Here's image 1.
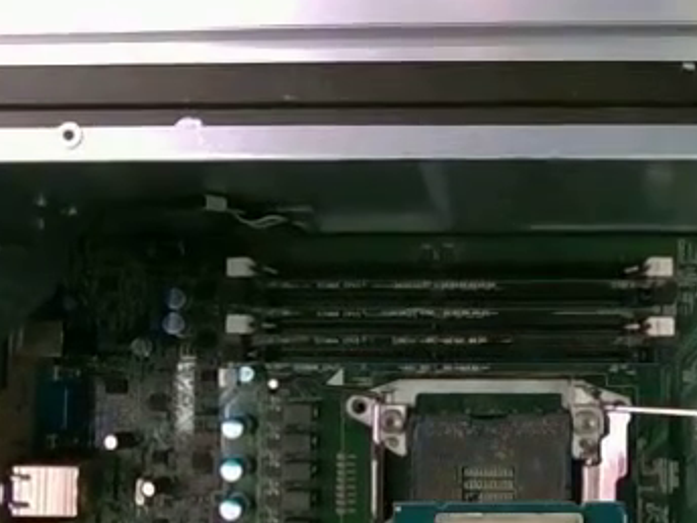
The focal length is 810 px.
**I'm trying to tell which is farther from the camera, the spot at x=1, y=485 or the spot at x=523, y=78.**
spot at x=1, y=485

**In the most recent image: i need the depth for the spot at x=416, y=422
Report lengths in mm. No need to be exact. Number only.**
288

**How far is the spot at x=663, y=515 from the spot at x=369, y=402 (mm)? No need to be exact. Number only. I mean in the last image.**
114

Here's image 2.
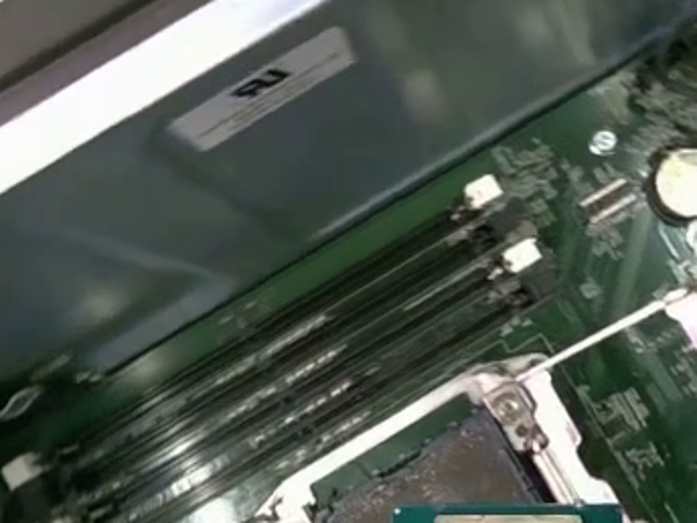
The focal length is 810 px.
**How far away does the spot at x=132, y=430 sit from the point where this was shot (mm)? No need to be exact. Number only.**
241

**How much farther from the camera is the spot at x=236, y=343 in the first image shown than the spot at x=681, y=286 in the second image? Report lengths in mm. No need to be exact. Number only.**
66

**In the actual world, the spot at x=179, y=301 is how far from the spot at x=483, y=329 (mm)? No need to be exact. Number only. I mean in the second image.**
85

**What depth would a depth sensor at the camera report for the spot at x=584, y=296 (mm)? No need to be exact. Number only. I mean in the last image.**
227

